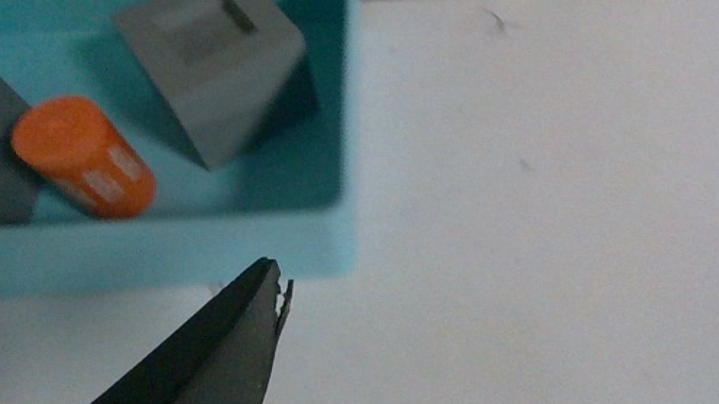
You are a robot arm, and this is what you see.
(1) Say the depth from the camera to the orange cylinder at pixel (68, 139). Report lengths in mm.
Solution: 319mm.
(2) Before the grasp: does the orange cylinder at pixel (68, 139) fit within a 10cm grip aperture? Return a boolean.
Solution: True
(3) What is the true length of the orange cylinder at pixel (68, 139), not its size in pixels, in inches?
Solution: 3.5in.
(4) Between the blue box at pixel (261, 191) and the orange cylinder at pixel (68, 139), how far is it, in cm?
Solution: 11.7cm.
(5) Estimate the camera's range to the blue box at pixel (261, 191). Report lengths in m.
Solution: 0.390m.
